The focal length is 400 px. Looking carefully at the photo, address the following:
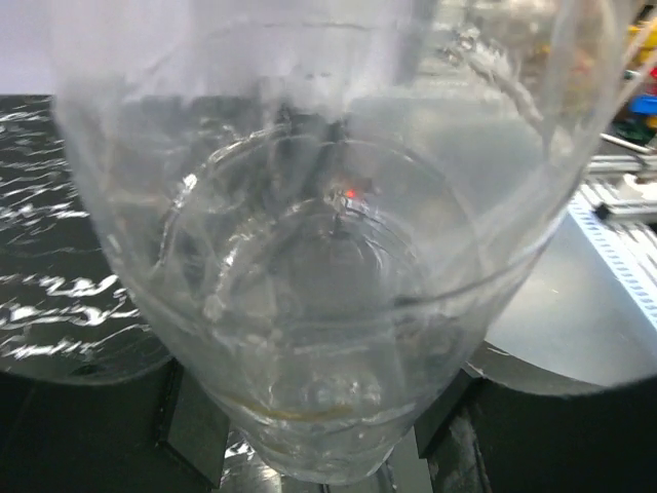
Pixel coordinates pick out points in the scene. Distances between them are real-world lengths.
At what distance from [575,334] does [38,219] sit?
27.61 inches

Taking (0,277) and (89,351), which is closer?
(89,351)

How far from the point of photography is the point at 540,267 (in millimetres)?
565

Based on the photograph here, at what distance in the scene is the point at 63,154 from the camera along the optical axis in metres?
0.585

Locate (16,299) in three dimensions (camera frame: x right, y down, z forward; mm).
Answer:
(-345, 54, 436)

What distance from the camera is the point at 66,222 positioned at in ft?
1.669

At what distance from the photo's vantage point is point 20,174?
0.549m

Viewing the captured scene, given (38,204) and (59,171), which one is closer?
(38,204)

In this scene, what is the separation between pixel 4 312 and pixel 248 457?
0.306 metres

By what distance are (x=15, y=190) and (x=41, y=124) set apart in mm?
148

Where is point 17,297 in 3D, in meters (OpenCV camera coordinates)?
(-0.345, 0.052, 0.438)

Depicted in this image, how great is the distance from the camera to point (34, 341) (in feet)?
1.345

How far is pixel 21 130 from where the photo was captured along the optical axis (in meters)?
0.604

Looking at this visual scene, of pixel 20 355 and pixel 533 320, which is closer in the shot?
pixel 20 355

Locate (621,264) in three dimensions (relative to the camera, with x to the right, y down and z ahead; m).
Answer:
(0.434, 0.021, 0.590)

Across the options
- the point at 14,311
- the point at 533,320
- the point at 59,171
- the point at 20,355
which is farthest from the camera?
the point at 59,171

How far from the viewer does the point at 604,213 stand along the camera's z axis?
637 millimetres

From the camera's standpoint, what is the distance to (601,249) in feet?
1.986

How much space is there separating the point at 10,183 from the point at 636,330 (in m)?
0.860

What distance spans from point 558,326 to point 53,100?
0.825 meters

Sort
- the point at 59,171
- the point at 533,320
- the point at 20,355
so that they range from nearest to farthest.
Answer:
the point at 20,355, the point at 533,320, the point at 59,171

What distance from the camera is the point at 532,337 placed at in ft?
1.622

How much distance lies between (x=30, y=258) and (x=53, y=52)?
1.293ft
